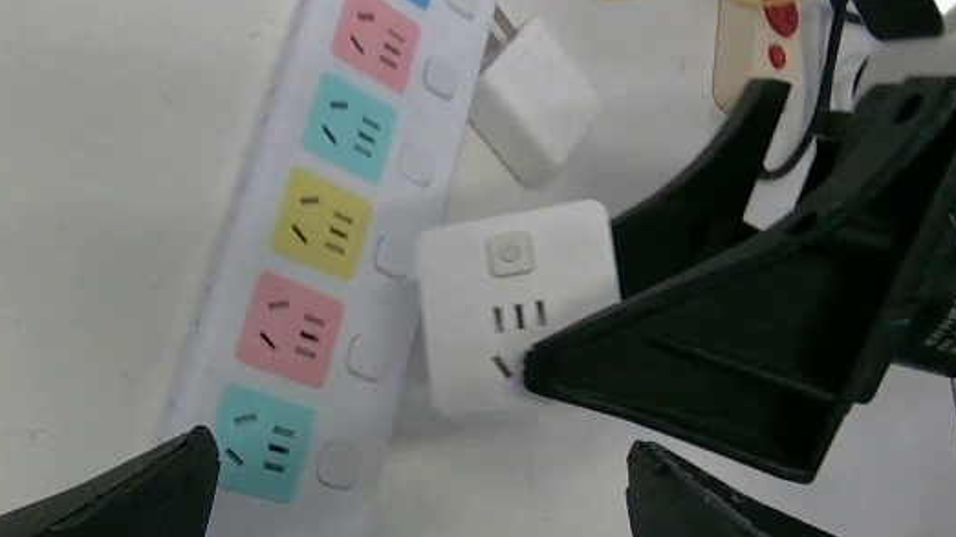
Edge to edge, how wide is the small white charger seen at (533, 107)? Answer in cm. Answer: 5.7
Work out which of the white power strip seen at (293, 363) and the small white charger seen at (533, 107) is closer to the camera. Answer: white power strip
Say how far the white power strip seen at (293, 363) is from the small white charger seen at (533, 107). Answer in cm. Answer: 16.8
